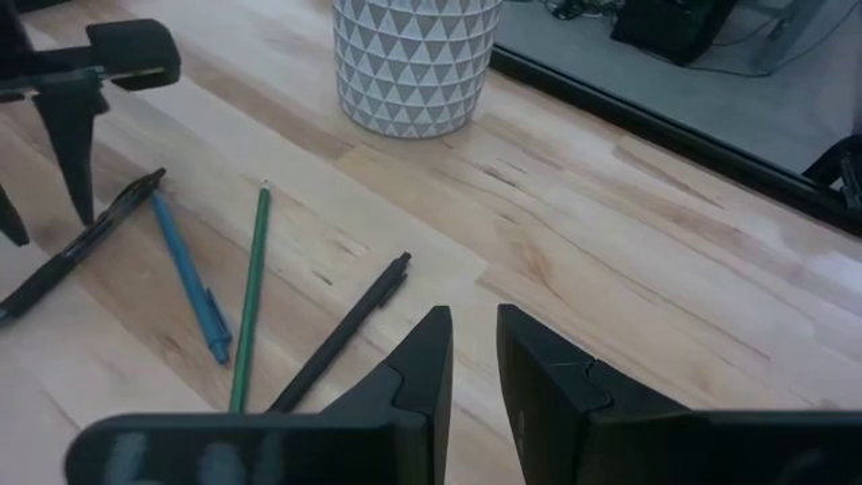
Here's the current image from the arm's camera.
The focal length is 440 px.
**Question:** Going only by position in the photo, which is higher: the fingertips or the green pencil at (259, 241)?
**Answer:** The green pencil at (259, 241)

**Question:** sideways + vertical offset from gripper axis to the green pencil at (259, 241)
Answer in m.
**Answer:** Left: 0.126 m and down: 0.045 m

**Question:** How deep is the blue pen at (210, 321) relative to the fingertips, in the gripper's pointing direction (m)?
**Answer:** About 0.122 m

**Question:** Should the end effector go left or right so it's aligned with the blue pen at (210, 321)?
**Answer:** Left

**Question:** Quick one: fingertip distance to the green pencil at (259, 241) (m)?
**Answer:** About 0.221 m

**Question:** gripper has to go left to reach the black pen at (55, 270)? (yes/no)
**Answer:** Yes

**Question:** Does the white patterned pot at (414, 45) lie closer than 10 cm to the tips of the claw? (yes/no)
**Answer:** No

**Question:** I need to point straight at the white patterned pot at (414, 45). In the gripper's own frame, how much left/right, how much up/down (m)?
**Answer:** Left: 0.024 m and up: 0.079 m

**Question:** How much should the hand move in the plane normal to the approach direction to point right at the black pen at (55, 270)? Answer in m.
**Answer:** Left: 0.233 m and down: 0.049 m

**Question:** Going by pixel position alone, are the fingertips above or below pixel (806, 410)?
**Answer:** Above

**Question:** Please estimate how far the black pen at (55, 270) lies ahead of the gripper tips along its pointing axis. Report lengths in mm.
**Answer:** About 138 mm

